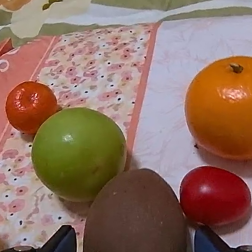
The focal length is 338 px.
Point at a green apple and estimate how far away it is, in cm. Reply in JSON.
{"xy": [78, 153], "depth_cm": 17.3}
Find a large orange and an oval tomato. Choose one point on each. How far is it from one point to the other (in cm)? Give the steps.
Large orange: pixel (240, 113), depth ≈ 16.1 cm
Oval tomato: pixel (214, 195), depth ≈ 15.5 cm
Gap across the image ≈ 4.3 cm
Depth gap = 16.1 - 15.5 = 0.6 cm
Straight-line distance = √(gap across the image² + depth gap²) = √(4.3² + 0.6²) = 4.3 cm
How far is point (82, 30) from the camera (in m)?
0.724
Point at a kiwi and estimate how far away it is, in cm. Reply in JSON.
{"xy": [134, 227], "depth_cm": 14.4}
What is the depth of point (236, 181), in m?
0.159
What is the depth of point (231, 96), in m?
0.163
